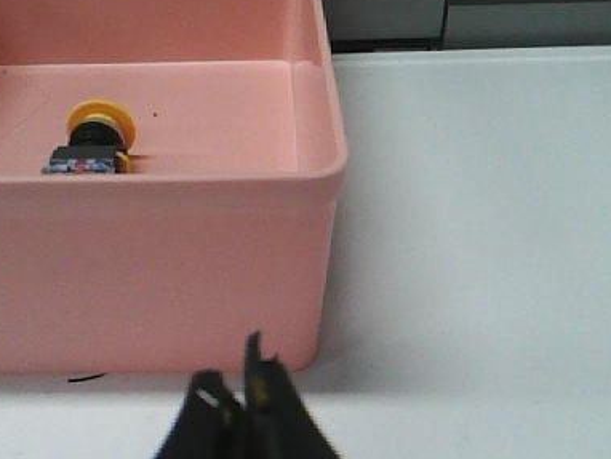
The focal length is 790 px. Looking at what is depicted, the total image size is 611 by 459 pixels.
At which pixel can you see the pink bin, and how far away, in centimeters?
[40, 256], 27.5 centimeters

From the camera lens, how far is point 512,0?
57.5 centimetres

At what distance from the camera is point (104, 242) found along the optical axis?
0.272m

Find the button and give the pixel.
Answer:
(91, 143)

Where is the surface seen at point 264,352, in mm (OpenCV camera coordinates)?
(-16, 49, 315)

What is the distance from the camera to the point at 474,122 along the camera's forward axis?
1.625 feet

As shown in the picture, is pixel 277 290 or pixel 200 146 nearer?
pixel 277 290

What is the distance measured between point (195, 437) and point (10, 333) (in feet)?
0.769

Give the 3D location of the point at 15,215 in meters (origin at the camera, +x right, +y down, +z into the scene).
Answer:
(-0.099, -0.005, 0.262)

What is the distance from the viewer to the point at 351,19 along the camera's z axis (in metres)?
0.578

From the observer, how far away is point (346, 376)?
326 mm

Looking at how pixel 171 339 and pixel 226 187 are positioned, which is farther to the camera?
pixel 171 339

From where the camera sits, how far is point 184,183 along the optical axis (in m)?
0.257

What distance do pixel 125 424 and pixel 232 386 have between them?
213 mm

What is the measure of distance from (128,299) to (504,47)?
1.322 ft

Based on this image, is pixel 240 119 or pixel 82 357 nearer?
pixel 82 357

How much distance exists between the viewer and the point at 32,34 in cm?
53.7

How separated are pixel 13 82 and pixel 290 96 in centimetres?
19.3

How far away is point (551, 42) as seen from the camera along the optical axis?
23.44 inches
